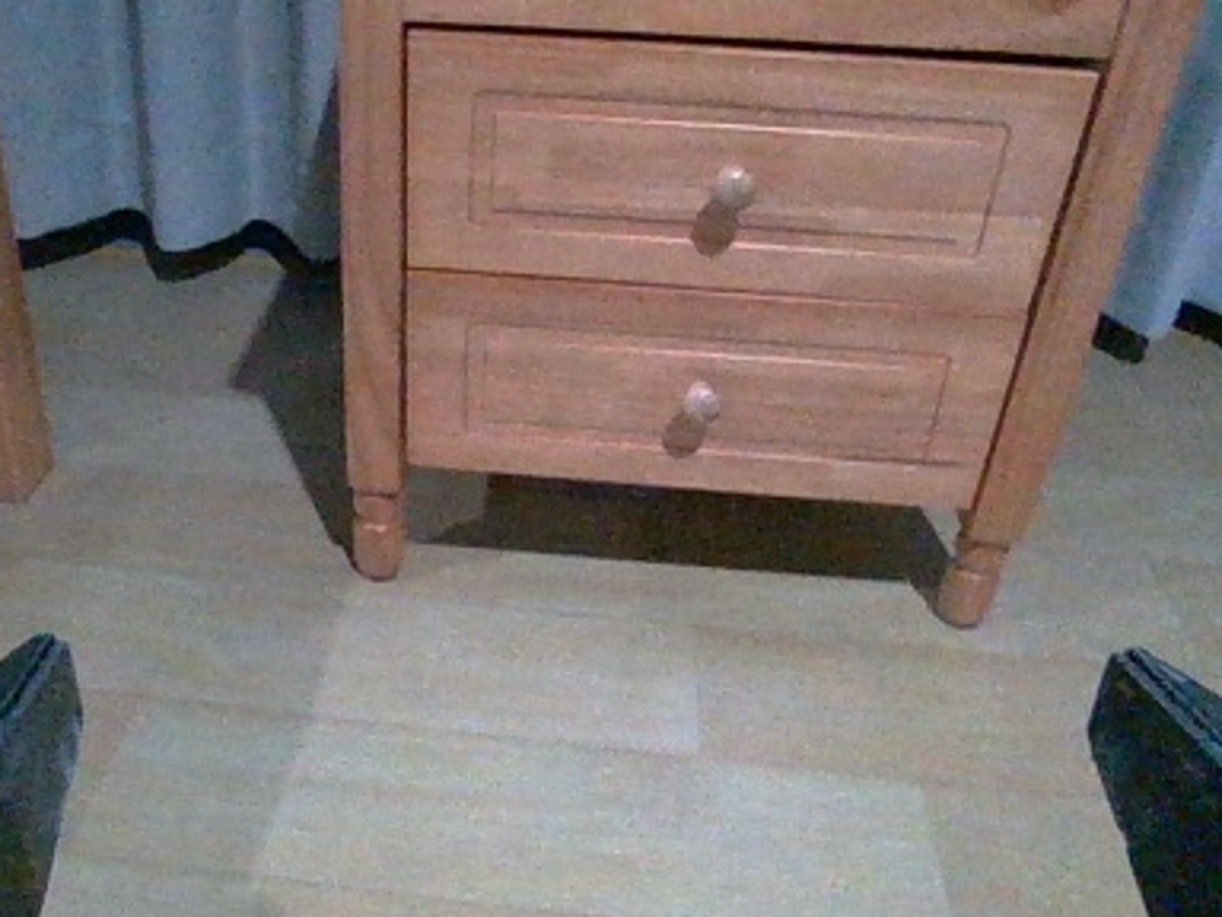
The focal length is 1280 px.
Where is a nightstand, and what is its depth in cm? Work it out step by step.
Pixel: (755, 103)
Edge pixels: (346, 183), (1128, 218)
Size in pixels = √((1128 - 346)² + (218 - 183)²) = 783 px
Physical size ≈ 42.6 cm
Depth = focal length × physical size / size in pixels = 1280 × 42.6 / 783 = 69.6 cm
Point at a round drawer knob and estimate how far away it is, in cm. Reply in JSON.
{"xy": [733, 186], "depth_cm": 70.0}
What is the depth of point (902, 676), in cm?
80.5
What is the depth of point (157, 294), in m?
1.244
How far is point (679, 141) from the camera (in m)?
0.696
